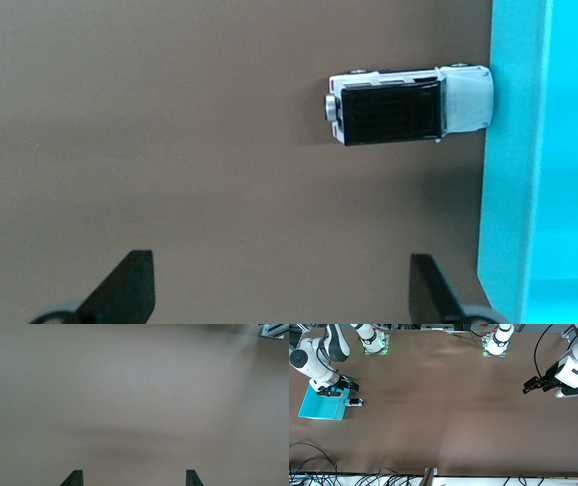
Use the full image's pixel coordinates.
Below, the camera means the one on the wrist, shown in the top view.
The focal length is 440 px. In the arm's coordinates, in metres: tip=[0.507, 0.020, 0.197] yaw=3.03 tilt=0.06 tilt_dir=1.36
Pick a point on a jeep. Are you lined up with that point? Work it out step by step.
Jeep: pixel (407, 105)
Where the gripper would land: (300, 134)
Offset right in the picture ≈ 0.078 m
Offset up in the picture ≈ 0.031 m
Picture right, in the arm's axes = (cos(yaw), sin(yaw)) = (cos(3.03), sin(3.03)) = (-0.994, 0.111)
Picture up, in the arm's axes = (-sin(yaw), cos(yaw)) = (-0.111, -0.994)
Move = offset right × picture right + offset up × picture up = 0.078 × (-0.994, 0.111) + 0.031 × (-0.111, -0.994) = (-0.081, -0.022) m
New position = tip + move = (0.507, 0.020) + (-0.081, -0.022) = (0.426, -0.002) m
Length of the move = √((-0.081)² + (-0.022)²) = 0.084 m
Lined up (within 0.02 m)? 0.084 ≥ 0.02, so no
